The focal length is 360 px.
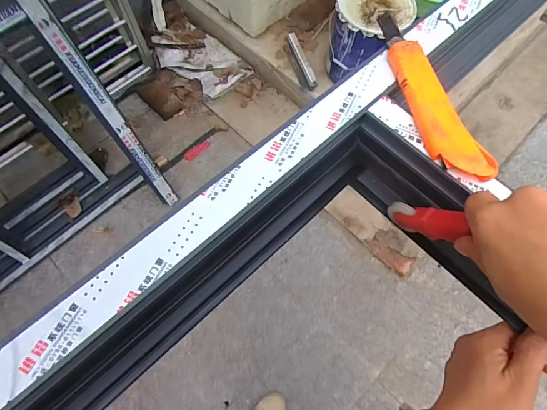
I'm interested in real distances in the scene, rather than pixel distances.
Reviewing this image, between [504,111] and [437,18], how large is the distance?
1673mm

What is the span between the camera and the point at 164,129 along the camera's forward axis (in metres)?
1.690

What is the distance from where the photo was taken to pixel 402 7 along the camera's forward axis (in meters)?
1.376

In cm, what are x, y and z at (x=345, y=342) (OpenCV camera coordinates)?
(26.4, 50.7, 131.9)

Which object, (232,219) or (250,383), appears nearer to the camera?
(232,219)

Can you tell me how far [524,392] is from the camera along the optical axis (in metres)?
0.277

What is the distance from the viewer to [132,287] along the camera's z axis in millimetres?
243

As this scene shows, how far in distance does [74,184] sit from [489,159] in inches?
59.64

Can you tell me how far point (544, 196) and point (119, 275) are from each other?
264mm

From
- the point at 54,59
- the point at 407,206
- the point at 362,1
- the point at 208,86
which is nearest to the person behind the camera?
the point at 407,206

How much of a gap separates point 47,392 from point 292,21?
182.2 cm

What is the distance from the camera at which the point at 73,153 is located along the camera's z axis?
135.1 centimetres

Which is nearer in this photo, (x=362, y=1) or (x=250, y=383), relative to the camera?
(x=250, y=383)

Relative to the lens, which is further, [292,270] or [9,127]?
[9,127]

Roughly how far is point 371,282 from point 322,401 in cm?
46.7

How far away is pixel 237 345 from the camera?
1.302m

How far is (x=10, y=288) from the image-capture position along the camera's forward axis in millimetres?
1341

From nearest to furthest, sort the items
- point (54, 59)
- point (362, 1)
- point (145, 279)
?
point (145, 279) → point (54, 59) → point (362, 1)

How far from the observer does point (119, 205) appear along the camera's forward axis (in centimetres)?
147.9

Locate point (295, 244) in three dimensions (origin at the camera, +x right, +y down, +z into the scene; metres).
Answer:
(0.087, 0.158, 1.428)

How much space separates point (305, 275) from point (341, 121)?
3.757ft

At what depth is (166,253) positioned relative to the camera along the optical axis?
0.253 meters

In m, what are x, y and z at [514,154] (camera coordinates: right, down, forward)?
(1.114, -0.233, 1.664)
